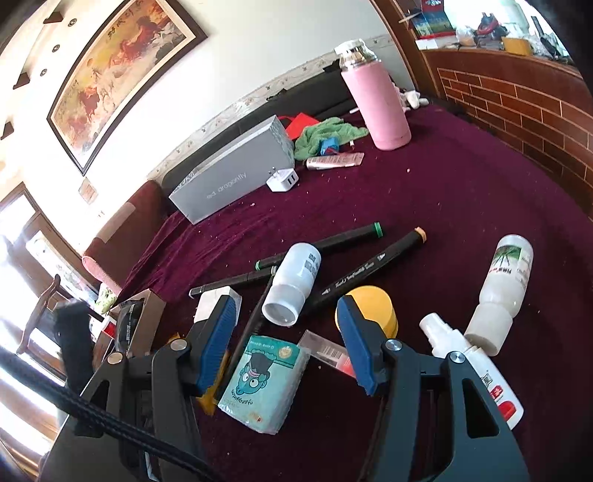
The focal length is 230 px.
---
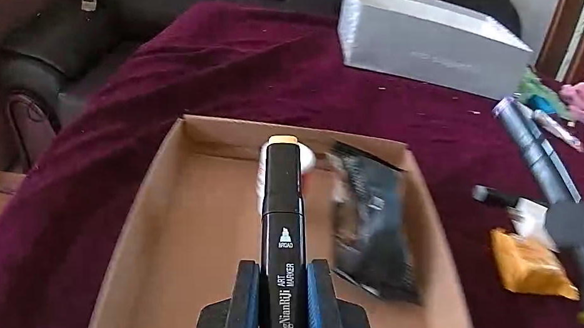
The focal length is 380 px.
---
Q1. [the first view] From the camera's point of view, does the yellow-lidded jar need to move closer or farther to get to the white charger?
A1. farther

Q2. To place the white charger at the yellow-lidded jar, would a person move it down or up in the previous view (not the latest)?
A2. down

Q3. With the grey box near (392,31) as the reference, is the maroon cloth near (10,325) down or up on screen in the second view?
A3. down

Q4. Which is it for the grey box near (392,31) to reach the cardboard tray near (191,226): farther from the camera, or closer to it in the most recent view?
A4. closer

